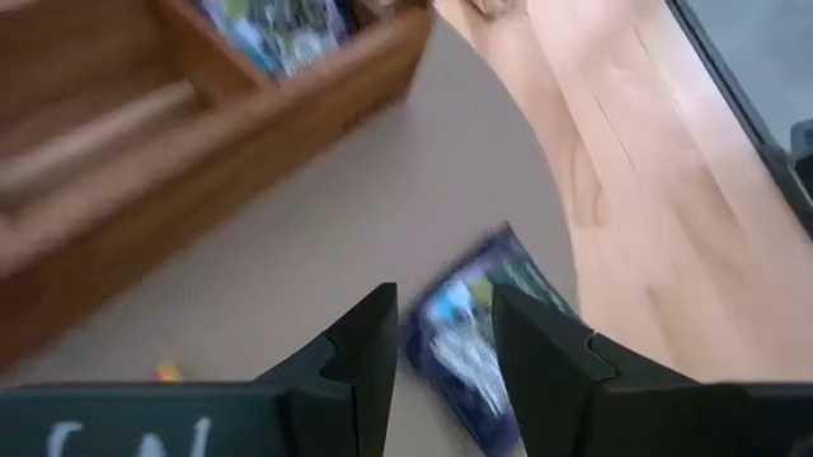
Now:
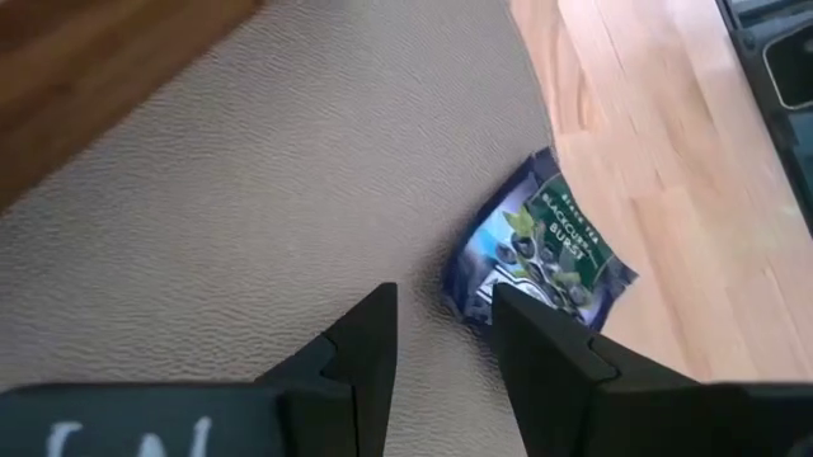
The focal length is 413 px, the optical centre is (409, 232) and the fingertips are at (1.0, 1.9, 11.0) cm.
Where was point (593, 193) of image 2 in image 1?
[606, 279]
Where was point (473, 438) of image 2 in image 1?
out of view
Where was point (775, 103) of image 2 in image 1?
[808, 208]
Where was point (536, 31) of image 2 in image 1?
[557, 146]
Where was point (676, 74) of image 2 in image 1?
[698, 184]
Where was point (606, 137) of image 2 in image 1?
[622, 233]
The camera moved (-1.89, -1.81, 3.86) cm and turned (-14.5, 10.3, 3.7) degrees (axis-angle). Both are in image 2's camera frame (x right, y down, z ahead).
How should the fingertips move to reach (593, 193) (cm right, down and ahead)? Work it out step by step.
Match in image 1: (606, 279)
Lens distortion: small
With the camera's turn undone = (606, 279) rotated by (14.5, -10.3, -3.7) degrees = (521, 164)
Disparity in x = 521 − 593 = -72 px
Pixels from centre = 521 − 409 = 112 px
Depth = (focal length × move right − pixels from centre × move ahead) ÷ disparity = (413 × (-1.89) − 112 × 3.86) ÷ (-72) = (-780.57 − 432.32) ÷ (-72) = -1212.89 ÷ (-72) = 16.8 cm
Right of the camera = (x − centre x) × depth ÷ focal length = (593 − 409) × 16.8 ÷ 413 = 7.5 cm
Down from the camera = (y − centre y) × depth ÷ focal length = (193 − 232) × 16.8 ÷ 413 = -1.6 cm
Offset = (right, down, depth) − fingertips = (7.5, -1.6, 16.8) − (1.0, 1.9, 11.0) = (6.5, -3.5, 5.8) cm
Would closing now pinch that exact spot? no
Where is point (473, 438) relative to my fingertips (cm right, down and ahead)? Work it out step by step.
Match in image 1: out of view, so can't triangulate
Estimated depth ≈ 12.3 cm
Right of the camera = (x − centre x) × depth ÷ focal length = (473 − 409) × 12.3 ÷ 413 = 1.9 cm
Down from the camera = (y − centre y) × depth ÷ focal length = (438 − 232) × 12.3 ÷ 413 = 6.1 cm
Offset = (right, down, depth) − fingertips = (1.9, 6.1, 12.3) − (1.0, 1.9, 11.0) = (0.9, 4.2, 1.3) cm
Would closing now pinch that exact spot? no
